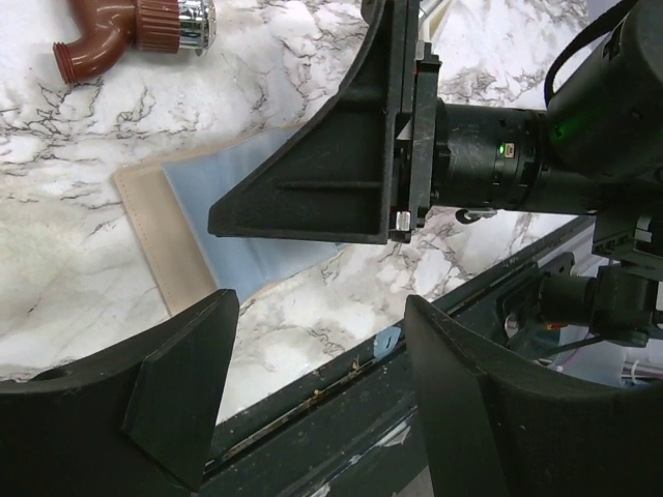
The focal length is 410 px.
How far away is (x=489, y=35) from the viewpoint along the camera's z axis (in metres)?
0.46

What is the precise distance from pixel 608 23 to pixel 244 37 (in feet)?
0.70

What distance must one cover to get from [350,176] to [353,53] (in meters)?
0.21

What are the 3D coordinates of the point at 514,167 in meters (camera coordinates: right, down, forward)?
(0.092, -0.044, 0.205)

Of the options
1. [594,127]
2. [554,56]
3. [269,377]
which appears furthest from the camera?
[554,56]

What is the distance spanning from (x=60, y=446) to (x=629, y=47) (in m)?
0.19

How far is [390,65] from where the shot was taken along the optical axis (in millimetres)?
159

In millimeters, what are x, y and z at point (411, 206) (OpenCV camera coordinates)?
(37, -22, 195)

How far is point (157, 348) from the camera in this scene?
0.09 metres

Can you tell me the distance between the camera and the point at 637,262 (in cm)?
21.7

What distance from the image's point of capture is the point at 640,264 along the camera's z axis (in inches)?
8.63

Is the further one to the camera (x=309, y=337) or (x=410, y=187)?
(x=309, y=337)

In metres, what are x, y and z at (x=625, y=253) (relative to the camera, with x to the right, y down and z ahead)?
(0.156, 0.000, 0.216)

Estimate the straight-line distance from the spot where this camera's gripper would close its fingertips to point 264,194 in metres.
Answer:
0.06

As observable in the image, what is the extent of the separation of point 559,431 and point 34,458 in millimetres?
70

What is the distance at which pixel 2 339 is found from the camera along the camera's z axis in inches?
7.92

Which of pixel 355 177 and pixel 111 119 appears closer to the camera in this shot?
pixel 355 177

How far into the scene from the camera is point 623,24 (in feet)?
0.46

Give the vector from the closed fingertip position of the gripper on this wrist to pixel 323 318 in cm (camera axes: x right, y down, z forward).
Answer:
(-0.2, 3.3, 17.4)

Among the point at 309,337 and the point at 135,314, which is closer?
the point at 135,314

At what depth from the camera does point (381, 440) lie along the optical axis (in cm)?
36.3

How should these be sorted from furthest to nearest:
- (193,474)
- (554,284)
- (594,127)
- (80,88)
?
(554,284), (80,88), (594,127), (193,474)

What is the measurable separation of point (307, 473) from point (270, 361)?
0.10 m

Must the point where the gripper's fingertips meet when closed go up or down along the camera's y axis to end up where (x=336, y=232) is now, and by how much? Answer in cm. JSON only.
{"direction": "up", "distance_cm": 2.8}

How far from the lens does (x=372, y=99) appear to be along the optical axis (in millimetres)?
167

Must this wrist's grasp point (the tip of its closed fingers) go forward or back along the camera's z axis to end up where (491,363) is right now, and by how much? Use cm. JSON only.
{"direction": "back", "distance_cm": 6.5}

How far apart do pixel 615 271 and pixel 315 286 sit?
34.8 cm
